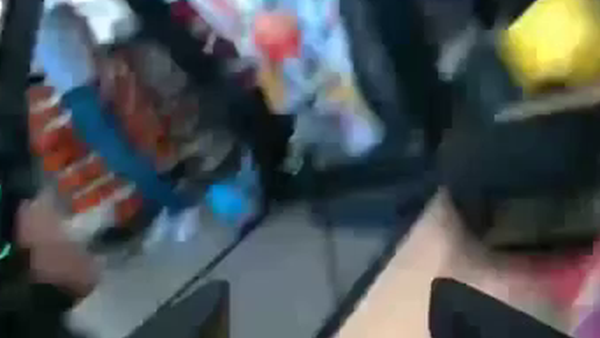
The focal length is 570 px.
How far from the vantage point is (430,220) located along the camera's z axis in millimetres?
459

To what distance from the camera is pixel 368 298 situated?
0.395m

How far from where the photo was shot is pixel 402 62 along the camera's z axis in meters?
0.582

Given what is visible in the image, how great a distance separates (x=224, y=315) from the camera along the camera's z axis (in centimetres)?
9.5

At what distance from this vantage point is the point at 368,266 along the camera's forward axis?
44.0 cm

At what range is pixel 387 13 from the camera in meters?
0.571

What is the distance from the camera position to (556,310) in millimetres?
299

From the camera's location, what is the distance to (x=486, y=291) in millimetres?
345
